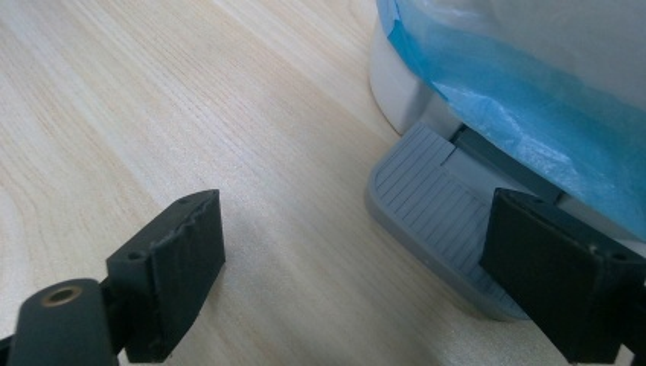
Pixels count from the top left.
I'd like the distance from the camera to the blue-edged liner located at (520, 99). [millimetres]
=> 90 mm.
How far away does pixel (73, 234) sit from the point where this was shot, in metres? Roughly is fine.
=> 0.10 m.
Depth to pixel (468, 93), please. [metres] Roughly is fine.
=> 0.10 m.
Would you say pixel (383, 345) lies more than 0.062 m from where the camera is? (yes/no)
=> Yes.
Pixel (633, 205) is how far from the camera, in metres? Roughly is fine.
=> 0.09 m.
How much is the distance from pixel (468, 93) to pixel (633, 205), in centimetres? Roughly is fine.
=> 5 cm.
